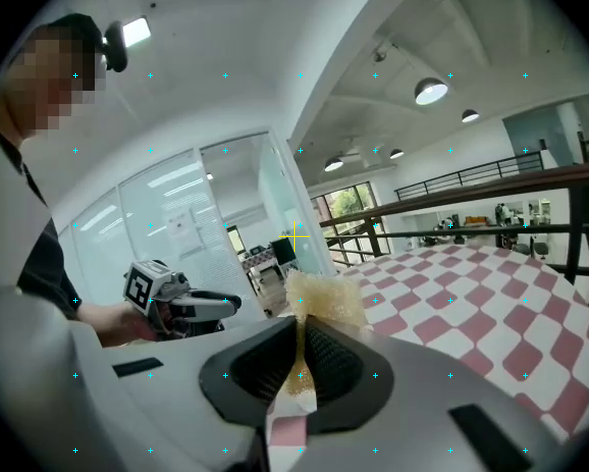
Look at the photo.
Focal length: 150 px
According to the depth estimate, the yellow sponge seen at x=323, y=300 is 0.11 m from the camera.
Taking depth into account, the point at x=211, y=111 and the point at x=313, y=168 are 3.35 m apart.
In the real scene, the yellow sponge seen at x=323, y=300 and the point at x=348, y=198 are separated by 5.65 m, point to point.
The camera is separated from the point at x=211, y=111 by 1.49 m.
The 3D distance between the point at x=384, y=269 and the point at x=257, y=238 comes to 3.81 m.
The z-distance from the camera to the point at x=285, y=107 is 1.61 m.
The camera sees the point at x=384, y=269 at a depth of 0.63 m.
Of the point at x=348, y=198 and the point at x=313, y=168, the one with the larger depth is the point at x=348, y=198.
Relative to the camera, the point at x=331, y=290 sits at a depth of 0.11 m.
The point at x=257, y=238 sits 4.17 m from the camera.
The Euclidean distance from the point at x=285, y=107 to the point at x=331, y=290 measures 2.24 m.
